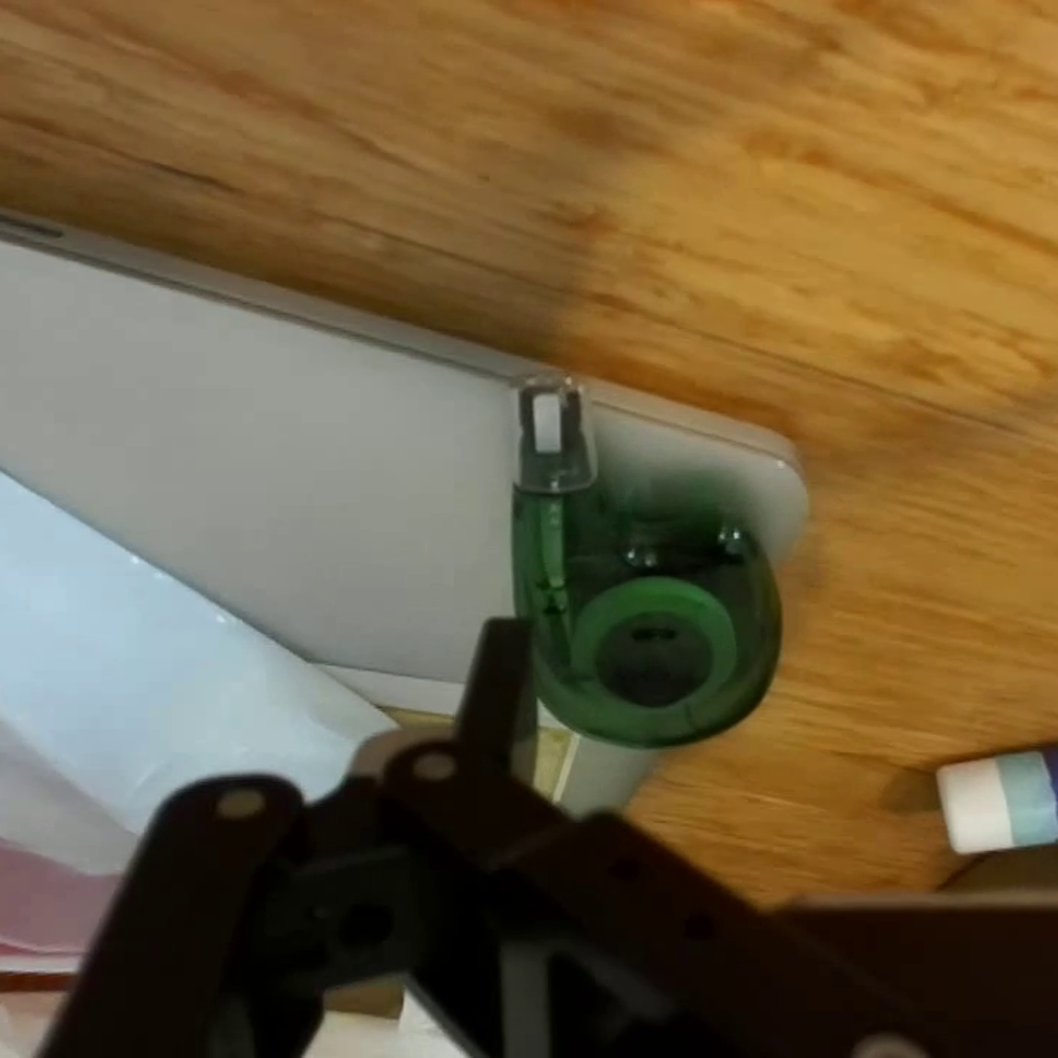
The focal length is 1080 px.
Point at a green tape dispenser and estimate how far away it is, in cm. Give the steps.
Position in the image: (648, 600)
Endpoints: (513, 562), (769, 562)
Span in pixels = 769 - 513 = 256 px
True span: about 4.7 cm
Depth = focal length * true span / span in pixels = 1080 * 4.7 / 256 = 19.8 cm
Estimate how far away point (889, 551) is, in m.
0.234
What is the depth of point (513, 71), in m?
0.166
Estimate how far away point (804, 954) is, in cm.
7.8
